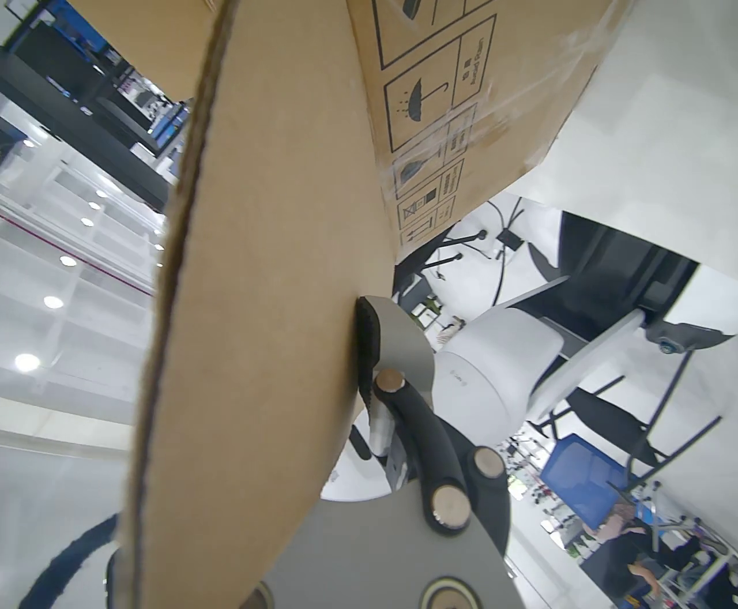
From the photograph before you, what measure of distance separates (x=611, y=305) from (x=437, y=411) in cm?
59.4

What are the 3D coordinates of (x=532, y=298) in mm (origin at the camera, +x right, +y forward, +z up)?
(478, 709, 23)

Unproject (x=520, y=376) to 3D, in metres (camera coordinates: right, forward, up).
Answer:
(0.304, 0.486, -0.124)

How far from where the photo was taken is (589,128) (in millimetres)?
226

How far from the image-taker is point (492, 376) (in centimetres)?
48.7

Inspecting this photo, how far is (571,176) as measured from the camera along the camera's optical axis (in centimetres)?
27.9

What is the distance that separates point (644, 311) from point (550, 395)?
1.394 ft

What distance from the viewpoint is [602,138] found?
223mm

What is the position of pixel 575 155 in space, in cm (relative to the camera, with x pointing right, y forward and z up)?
(22.7, 25.7, 15.5)

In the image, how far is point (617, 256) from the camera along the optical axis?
0.642 meters

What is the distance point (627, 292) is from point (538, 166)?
582mm

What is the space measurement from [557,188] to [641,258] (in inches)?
21.08

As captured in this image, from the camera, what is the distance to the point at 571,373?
50.9 cm

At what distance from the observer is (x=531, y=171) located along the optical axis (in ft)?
1.048

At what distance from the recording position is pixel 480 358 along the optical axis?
0.509 m

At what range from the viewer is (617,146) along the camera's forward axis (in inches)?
8.53
